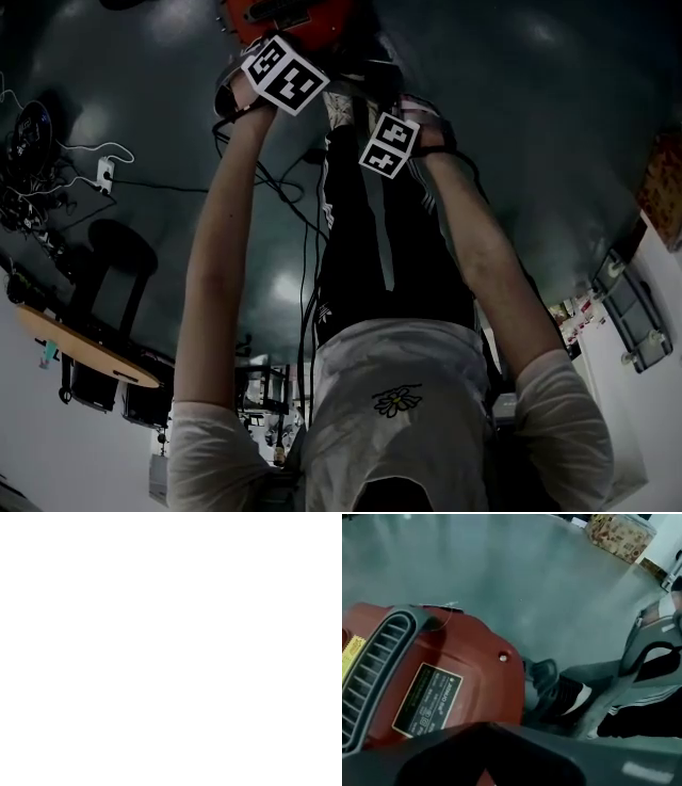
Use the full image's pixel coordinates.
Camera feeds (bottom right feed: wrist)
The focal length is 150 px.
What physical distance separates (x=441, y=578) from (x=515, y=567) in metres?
0.436

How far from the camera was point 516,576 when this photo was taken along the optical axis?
0.827 m

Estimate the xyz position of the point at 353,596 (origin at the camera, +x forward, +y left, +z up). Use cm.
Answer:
(54.0, 83.9, 29.2)

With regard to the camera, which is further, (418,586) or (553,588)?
(553,588)

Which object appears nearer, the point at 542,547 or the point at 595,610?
the point at 595,610

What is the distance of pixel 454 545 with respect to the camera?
2.801ft

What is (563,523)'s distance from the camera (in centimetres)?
141.6

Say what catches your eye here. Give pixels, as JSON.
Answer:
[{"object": "red vacuum cleaner", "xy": [409, 680]}, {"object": "cardboard box", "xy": [619, 532]}]

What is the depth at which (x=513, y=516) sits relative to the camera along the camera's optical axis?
123.7 cm

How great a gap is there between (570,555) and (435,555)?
0.994 m

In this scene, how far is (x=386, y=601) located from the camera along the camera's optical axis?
22.91 inches

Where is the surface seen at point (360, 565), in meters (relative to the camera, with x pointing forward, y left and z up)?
(0.624, 0.963, 0.559)

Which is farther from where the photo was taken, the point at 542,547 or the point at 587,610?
the point at 542,547

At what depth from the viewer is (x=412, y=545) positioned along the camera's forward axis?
2.569 feet

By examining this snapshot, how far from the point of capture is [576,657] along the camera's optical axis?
0.696 metres

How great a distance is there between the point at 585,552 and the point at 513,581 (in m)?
0.875

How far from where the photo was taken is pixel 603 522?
116.2 cm

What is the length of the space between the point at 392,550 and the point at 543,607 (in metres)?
1.061
